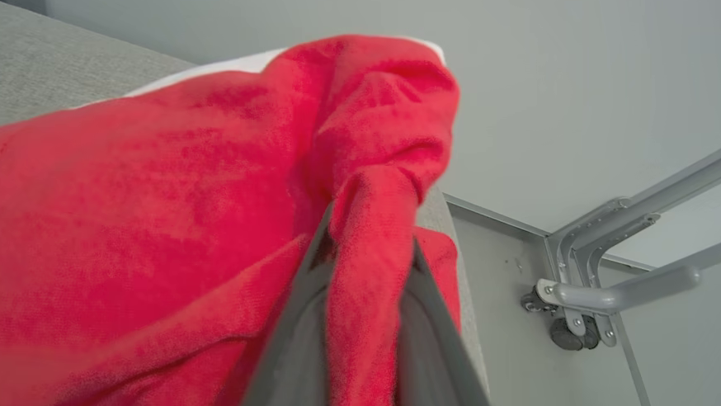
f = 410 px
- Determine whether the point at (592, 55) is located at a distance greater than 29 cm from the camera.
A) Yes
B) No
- A
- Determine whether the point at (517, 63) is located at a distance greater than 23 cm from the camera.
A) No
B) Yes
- B
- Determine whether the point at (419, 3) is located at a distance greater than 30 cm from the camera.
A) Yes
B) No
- A
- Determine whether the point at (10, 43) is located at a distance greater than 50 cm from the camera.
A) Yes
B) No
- B
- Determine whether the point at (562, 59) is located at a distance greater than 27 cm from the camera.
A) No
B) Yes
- B
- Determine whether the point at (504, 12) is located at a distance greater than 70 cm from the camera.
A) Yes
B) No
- B
